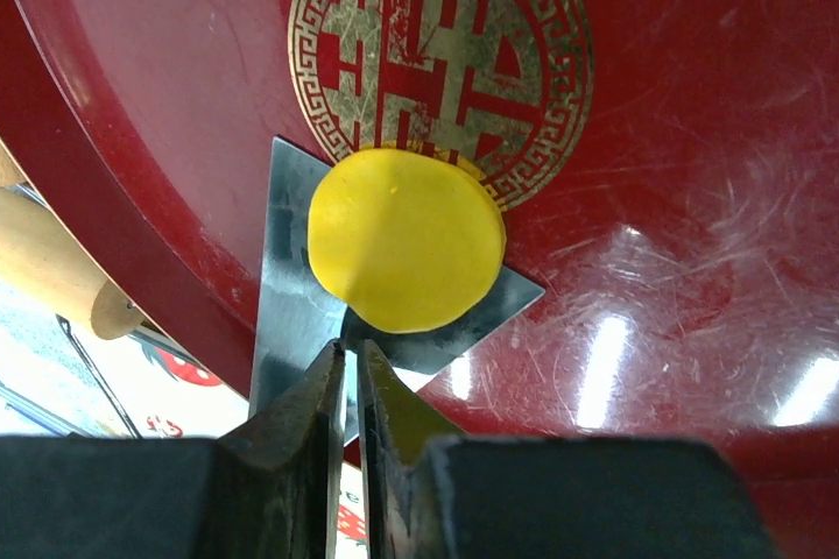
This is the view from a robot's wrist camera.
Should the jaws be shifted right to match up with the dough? yes
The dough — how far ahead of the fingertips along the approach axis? 1.0 centimeters
